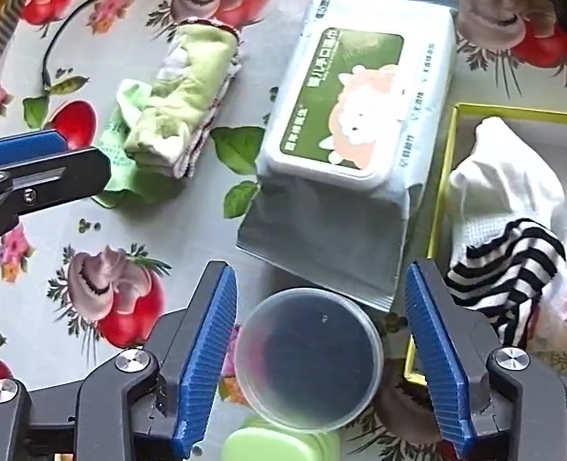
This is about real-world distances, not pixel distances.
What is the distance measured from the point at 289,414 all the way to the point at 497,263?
121 millimetres

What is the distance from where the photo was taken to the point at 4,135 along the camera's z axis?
1.354 ft

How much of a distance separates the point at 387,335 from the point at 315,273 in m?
0.057

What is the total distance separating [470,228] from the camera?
212 millimetres

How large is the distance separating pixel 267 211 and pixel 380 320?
8.9cm

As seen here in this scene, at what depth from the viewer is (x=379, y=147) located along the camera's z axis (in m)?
0.210

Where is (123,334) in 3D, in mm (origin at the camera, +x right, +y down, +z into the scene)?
(-116, 79, 313)

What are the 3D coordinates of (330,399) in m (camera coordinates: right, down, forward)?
(0.020, 0.080, 0.202)

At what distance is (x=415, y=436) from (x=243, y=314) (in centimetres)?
12.9

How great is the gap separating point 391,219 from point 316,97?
2.89 inches

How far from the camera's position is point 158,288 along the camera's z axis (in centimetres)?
31.1

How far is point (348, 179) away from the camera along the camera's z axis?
0.212 meters

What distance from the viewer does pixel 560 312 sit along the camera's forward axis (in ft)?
0.569

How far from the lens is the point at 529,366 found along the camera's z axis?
7.7 centimetres

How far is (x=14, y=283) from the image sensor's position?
0.365 metres

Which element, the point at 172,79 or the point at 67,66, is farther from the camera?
the point at 67,66

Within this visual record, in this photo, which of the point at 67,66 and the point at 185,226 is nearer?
the point at 185,226

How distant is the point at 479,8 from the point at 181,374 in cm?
31.1

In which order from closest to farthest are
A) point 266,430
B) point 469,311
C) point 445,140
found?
point 469,311
point 266,430
point 445,140

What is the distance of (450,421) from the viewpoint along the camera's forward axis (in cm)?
7.9

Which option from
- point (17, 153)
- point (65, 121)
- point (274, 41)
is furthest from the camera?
point (65, 121)

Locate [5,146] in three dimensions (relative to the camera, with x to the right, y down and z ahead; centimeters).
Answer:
(-12.8, -3.3, 17.8)

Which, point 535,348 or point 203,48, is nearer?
point 535,348
